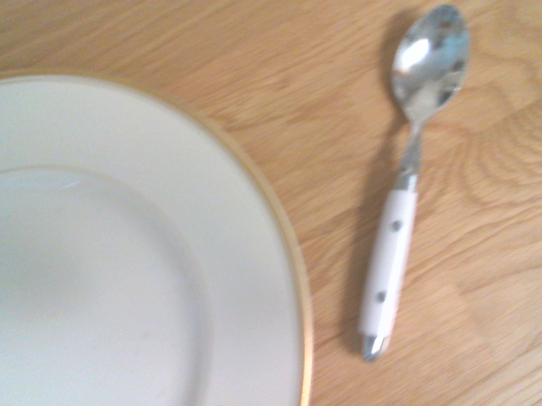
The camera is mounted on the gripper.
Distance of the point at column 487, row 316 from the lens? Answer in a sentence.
The range from the camera to the point at column 487, row 316 is 0.240 m.
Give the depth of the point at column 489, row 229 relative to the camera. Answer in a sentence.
In camera coordinates, the point at column 489, row 229 has a depth of 0.246 m.
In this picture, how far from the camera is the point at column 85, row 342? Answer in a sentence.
As far as I can tell, the point at column 85, row 342 is 0.232 m from the camera.
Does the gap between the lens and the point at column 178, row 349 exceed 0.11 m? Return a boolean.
True
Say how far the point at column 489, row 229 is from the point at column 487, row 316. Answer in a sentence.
Going straight from the point at column 489, row 229 to the point at column 487, row 316 covers 0.041 m.
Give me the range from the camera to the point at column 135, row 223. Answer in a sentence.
The z-distance from the camera to the point at column 135, row 223 is 0.237 m.
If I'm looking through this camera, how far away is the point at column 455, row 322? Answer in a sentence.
In camera coordinates, the point at column 455, row 322 has a depth of 0.240 m.
